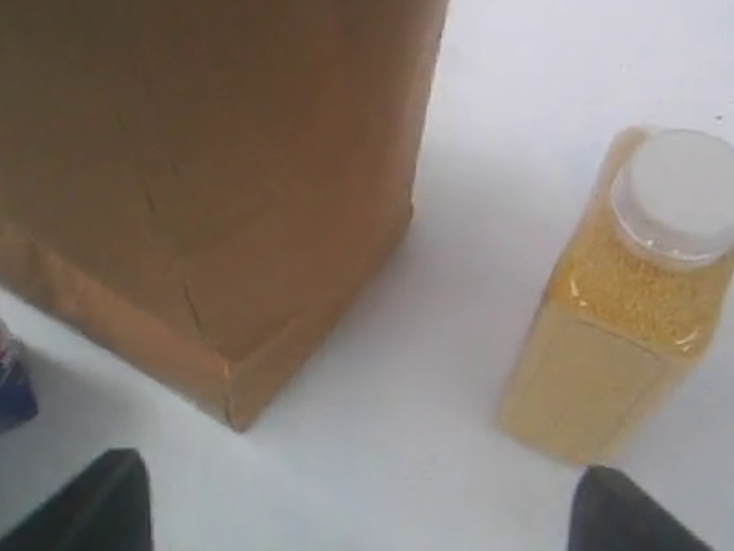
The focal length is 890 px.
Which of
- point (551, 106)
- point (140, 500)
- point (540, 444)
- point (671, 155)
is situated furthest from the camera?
point (551, 106)

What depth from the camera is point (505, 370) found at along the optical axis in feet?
1.358

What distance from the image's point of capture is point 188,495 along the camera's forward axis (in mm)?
385

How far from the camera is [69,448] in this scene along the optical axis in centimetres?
39.5

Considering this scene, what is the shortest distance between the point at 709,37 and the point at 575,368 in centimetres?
29.2

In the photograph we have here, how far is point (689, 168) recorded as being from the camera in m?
0.272

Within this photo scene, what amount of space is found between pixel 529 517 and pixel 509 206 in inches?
6.33

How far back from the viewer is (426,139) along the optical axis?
1.579 ft

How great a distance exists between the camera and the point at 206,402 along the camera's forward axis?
388 mm

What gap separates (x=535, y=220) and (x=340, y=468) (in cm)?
16.2

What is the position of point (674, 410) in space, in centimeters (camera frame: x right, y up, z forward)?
(13.9, -6.1, 40.4)

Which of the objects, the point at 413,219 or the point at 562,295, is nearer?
the point at 562,295

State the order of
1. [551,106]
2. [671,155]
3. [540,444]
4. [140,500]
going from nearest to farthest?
[140,500] < [671,155] < [540,444] < [551,106]

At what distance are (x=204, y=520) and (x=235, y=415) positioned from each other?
46 millimetres

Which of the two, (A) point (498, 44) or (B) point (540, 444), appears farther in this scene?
(A) point (498, 44)

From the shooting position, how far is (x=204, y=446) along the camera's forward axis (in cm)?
39.6

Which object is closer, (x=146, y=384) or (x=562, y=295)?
(x=562, y=295)

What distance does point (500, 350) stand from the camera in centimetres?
41.9

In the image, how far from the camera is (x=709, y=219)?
263mm

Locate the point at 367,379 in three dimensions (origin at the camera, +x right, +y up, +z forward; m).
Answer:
(0.000, -0.048, 0.412)

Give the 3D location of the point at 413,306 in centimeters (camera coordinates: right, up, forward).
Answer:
(2.2, -1.5, 43.1)

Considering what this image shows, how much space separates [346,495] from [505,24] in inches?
11.51

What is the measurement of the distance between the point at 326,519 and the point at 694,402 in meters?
0.174
